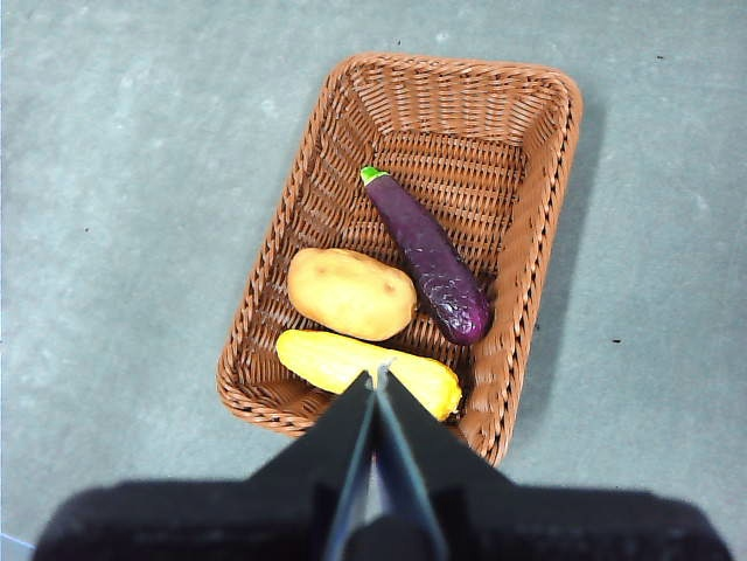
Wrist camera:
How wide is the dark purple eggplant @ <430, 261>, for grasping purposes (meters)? Maybe 0.034 meters.
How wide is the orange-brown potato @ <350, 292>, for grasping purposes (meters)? Maybe 0.055 meters.
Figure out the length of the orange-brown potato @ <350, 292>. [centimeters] About 9.1 centimeters, I think.
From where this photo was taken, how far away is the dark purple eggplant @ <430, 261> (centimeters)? Estimated at 36.0 centimeters.
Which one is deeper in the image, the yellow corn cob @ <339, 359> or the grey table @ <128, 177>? The grey table, it's more distant.
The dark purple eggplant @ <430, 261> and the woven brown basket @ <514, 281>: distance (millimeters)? Estimated: 57 millimeters.
